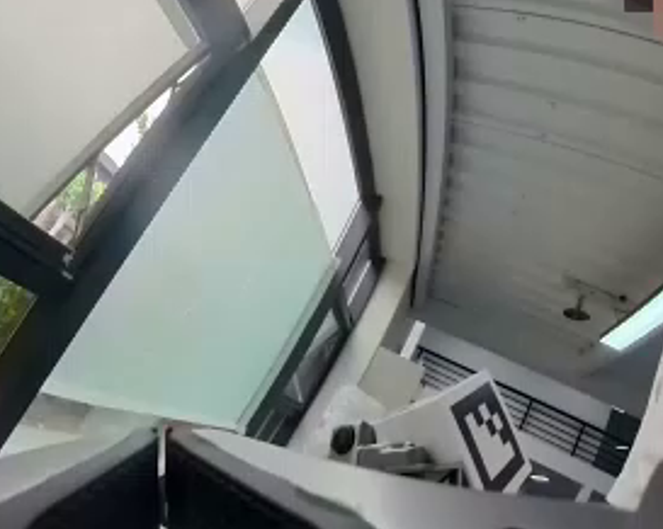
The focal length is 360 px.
Question: Of pixel (450, 66) and pixel (13, 476), which has the smaller depth?
Answer: pixel (13, 476)

Question: nearer the camera? pixel (78, 418) or pixel (358, 367)
Answer: pixel (78, 418)

Question: Along the viewing direction, how far away is pixel (190, 54)? Give it in inches. Leave out the unit.
Answer: 35.7

Question: Pixel (297, 42) and pixel (134, 161): which one is nearer to the camera?
Answer: pixel (134, 161)

Question: Now find how far pixel (13, 476) is from pixel (450, 66). Give it in inches. Leave out the unit.
Answer: 82.5

Question: How distant is pixel (297, 42) from pixel (78, 418)? Give it in inches. Leave out the unit.
Answer: 65.5

Question: Could you tell me how far apart pixel (134, 161) and pixel (190, 54) really are? Give it in inches. Leave out the unit.
Answer: 15.3

